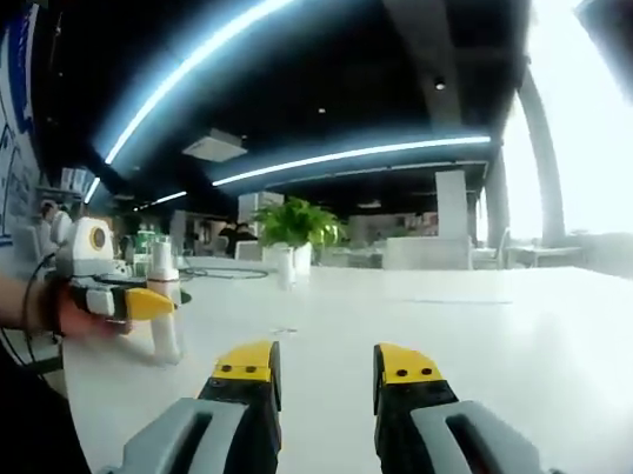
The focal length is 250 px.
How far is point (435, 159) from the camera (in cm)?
440.7
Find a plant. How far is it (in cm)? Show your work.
Position in the image: (294, 224)
Edge pixels: (260, 222), (338, 222)
Apparent size = 338 - 260 = 78 px
True size: about 31.6 cm
Distance from the camera = focal length * true size / apparent size = 250 * 31.6 / 78 = 101.3 cm
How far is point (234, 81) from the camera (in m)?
2.379
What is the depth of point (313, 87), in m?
2.612
